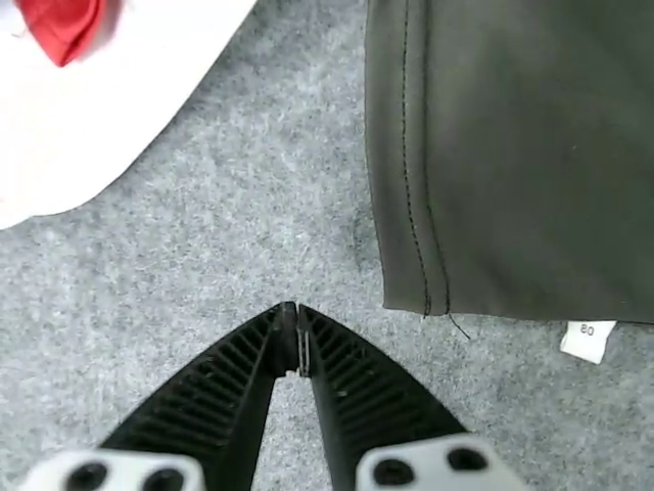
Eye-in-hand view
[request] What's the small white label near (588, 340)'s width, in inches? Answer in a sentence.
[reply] To fit around the small white label near (588, 340), the fingers should spread 0.6 inches.
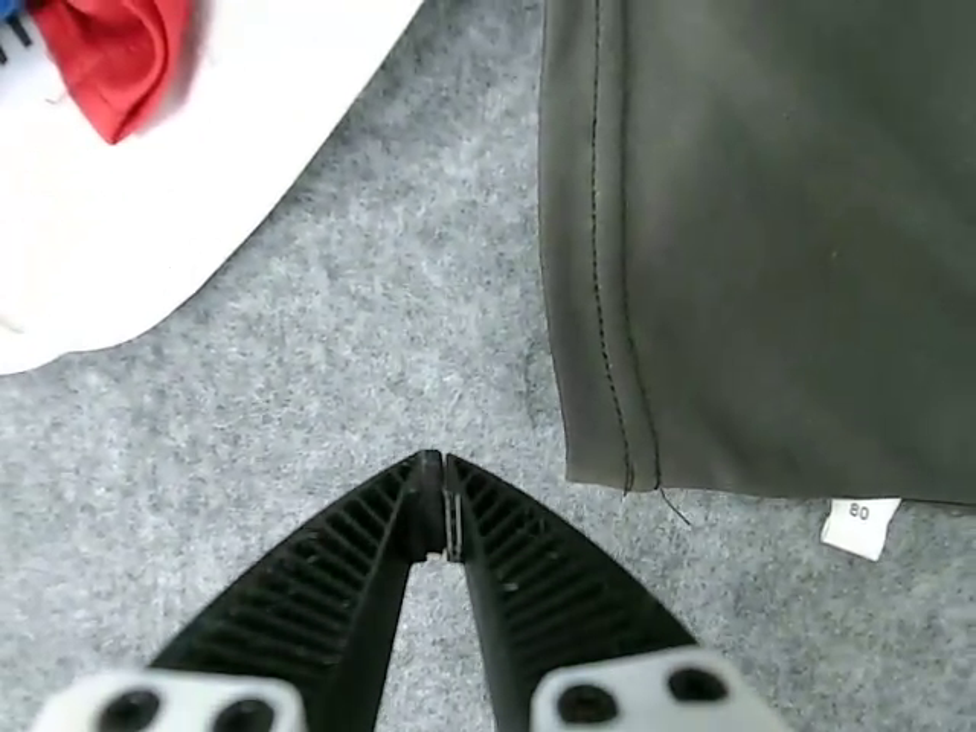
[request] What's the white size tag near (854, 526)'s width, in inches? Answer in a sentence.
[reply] To fit around the white size tag near (854, 526), the fingers should spread 0.6 inches.
